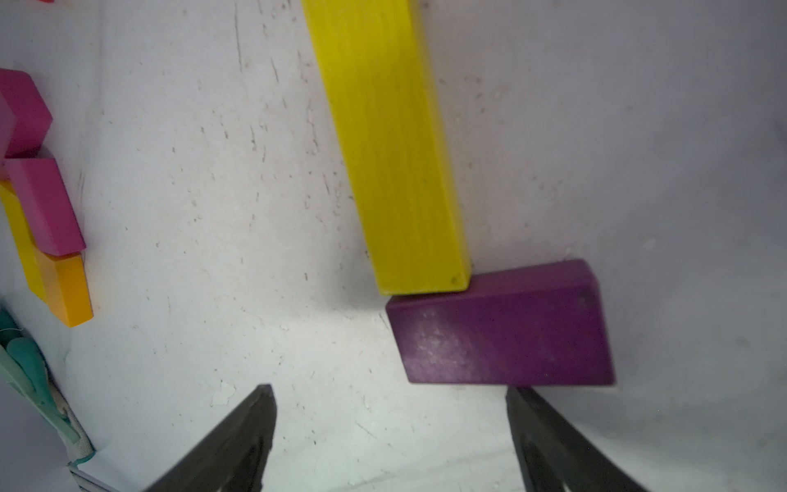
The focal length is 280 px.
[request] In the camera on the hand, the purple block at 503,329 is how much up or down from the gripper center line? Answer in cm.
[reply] 3.2 up
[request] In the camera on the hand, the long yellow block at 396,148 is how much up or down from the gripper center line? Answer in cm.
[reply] 7.5 up
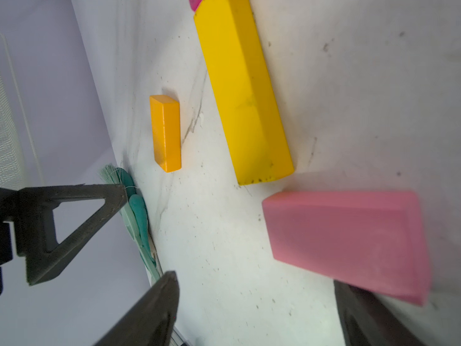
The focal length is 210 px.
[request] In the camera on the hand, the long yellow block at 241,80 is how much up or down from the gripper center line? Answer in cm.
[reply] 7.5 up
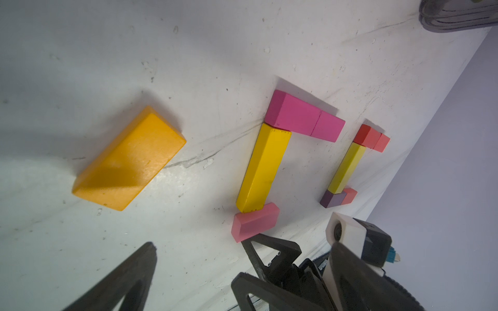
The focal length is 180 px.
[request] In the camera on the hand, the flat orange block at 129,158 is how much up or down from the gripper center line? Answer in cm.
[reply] 4.0 up
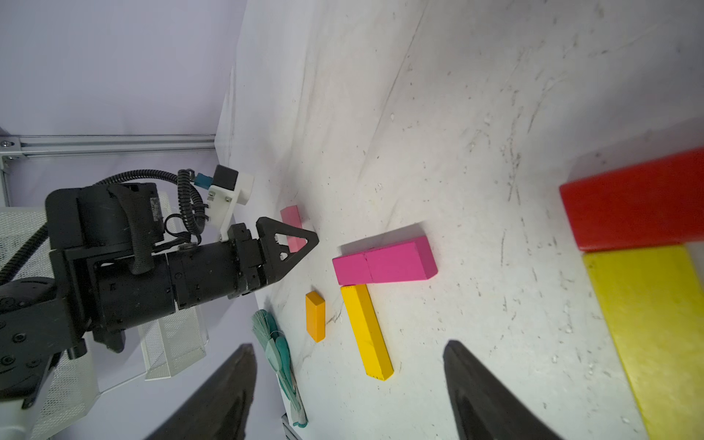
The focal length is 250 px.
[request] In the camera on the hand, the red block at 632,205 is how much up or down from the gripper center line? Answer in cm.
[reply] 4.7 up
